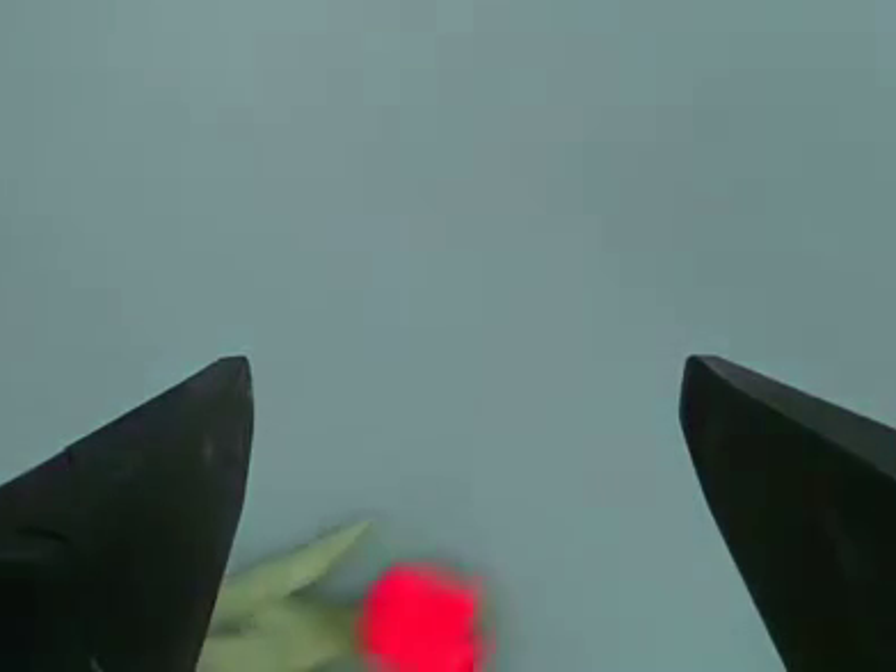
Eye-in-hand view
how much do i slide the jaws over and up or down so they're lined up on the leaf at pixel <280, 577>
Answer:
Go 2.6 inches left and 6.9 inches down.
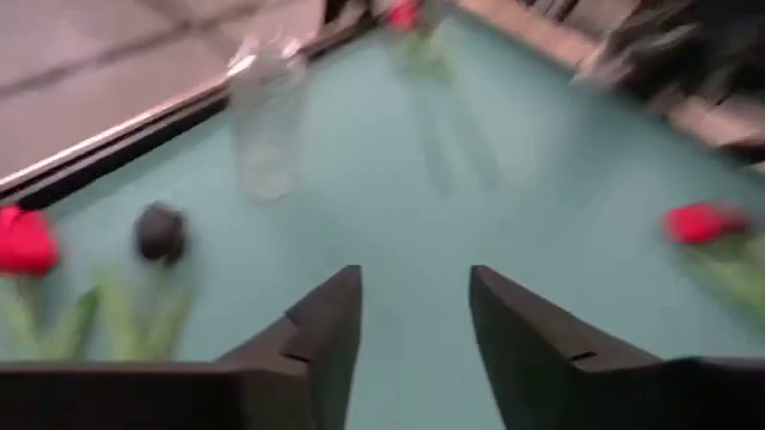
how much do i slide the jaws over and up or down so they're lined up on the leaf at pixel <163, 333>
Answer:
Go 6.3 inches left and 4.2 inches down.
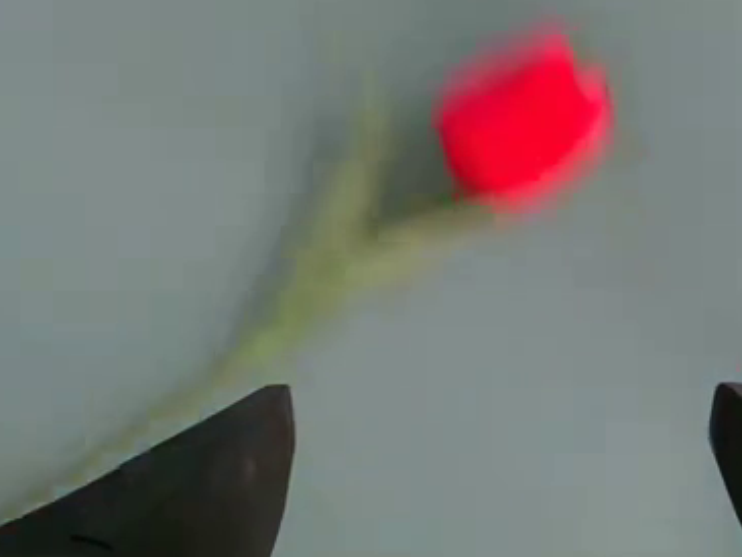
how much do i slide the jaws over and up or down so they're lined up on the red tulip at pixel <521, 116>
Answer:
Go 0.2 inches right and 1.6 inches up.
